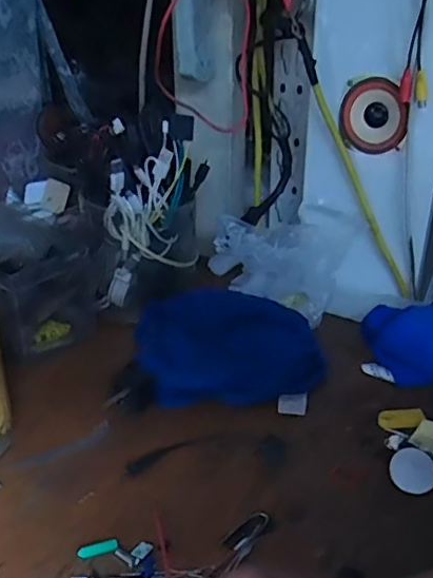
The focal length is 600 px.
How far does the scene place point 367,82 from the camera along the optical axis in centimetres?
64.6

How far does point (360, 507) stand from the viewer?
0.416 metres

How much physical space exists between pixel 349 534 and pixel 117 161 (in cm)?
39.8

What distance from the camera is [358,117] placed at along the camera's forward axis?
667 mm

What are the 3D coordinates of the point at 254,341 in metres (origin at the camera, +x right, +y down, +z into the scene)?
(0.037, 0.050, 0.559)

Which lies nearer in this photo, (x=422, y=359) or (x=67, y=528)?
(x=67, y=528)

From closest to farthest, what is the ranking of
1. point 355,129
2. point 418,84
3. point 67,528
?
point 67,528
point 418,84
point 355,129

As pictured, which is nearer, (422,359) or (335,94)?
(422,359)

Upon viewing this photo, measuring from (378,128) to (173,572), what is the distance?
0.498 m

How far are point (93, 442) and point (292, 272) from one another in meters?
0.313

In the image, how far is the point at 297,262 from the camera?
0.683 meters

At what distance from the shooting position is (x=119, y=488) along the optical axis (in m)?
0.445

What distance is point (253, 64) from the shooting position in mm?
708

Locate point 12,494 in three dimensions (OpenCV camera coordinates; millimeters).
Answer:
(-147, 150, 441)

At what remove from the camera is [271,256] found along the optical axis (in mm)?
660

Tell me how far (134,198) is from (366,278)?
284mm

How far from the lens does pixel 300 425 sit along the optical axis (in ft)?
1.639

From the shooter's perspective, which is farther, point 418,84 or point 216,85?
point 216,85

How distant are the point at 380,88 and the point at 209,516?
18.39 inches

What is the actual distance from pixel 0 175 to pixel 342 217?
0.411 meters

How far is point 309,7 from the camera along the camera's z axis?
624 mm

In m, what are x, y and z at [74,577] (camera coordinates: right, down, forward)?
(-0.090, 0.184, 0.377)

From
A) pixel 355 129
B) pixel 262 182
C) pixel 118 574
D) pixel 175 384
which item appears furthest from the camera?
pixel 262 182
